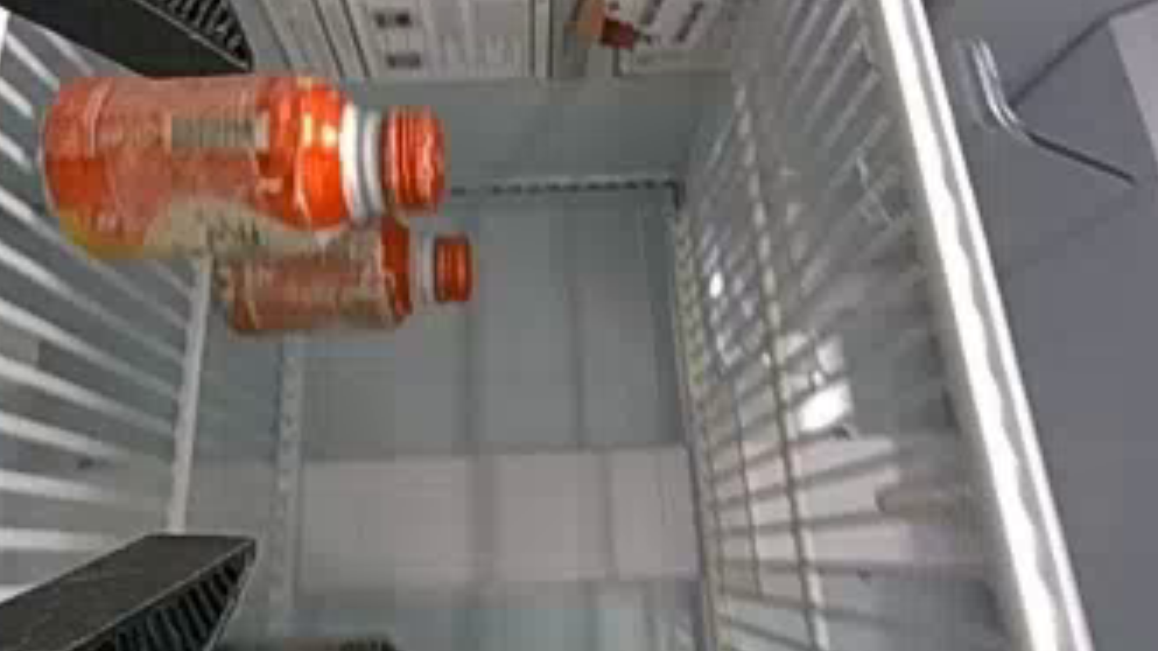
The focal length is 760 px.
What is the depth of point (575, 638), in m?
0.49
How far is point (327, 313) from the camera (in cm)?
39.2
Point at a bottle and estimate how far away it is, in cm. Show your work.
Pixel: (390, 271)
Endpoints: (224, 317), (471, 251)
Size in the image = √((471 - 224)² + (317 - 251)²) = 256 px
True size ≈ 13.2 cm
Depth = focal length · true size / size in the image = 760 · 13.2 / 256 = 39.2 cm
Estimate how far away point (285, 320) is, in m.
0.39
